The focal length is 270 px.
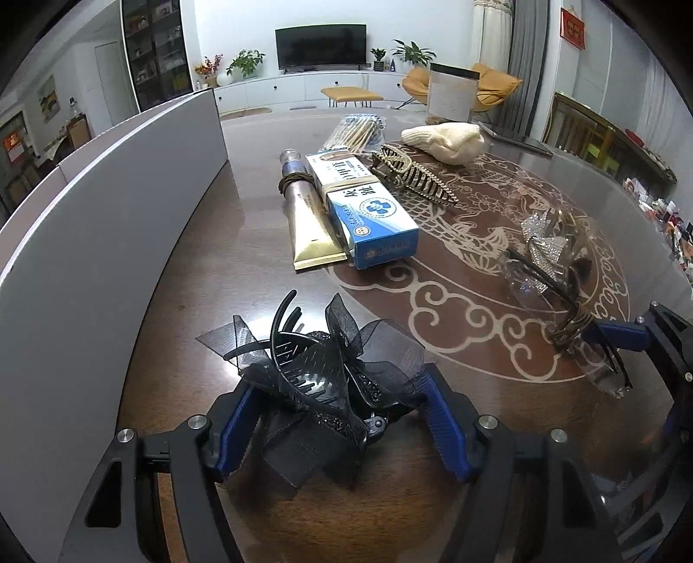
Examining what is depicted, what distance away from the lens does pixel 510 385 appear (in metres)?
0.118

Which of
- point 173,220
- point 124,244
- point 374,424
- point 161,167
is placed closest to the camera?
point 374,424

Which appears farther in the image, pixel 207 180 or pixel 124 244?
pixel 207 180

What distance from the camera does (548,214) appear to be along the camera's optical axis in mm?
161

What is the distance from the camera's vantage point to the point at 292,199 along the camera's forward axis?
0.624 ft

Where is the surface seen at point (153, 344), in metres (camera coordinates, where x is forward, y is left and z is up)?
(0.135, 0.116, -0.029)

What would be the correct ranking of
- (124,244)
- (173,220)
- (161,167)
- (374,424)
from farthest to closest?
1. (173,220)
2. (161,167)
3. (124,244)
4. (374,424)

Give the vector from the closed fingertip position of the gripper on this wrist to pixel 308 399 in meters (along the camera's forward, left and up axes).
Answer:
(-0.043, 0.011, 0.000)

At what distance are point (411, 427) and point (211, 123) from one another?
0.325 m

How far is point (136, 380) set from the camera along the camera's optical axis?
4.73 inches

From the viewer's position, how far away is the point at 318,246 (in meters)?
0.169

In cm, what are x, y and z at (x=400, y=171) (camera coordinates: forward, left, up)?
(19.8, -4.9, 10.4)

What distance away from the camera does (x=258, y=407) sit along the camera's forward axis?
95 mm

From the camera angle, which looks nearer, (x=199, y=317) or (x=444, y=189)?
(x=199, y=317)

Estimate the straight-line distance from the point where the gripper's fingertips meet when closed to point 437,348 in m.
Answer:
0.052

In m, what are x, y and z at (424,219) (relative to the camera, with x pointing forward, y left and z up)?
(0.198, -0.066, 0.062)

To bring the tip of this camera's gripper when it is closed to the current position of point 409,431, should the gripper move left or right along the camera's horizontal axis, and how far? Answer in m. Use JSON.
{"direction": "right", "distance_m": 0.032}

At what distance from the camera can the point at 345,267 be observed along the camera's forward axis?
0.168 meters

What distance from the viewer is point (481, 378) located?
0.399ft

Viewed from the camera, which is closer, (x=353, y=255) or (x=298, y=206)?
(x=353, y=255)

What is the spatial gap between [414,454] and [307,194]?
0.599 feet

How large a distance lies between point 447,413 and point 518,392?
74mm

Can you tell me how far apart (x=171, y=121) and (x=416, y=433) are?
273 mm

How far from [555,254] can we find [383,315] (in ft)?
0.433

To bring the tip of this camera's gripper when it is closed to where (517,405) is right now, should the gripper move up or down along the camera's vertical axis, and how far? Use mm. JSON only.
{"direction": "down", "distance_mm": 21}

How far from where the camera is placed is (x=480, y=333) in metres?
0.138

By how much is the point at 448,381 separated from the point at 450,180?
214mm
